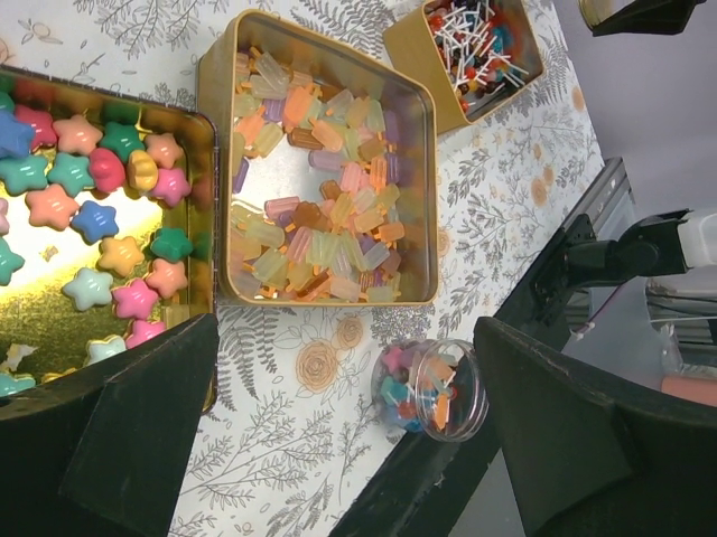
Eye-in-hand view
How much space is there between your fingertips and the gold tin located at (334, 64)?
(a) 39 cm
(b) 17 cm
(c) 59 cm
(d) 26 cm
(d)
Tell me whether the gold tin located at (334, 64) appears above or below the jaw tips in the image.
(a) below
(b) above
(b)
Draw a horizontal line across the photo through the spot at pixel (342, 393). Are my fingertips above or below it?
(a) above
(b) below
(a)
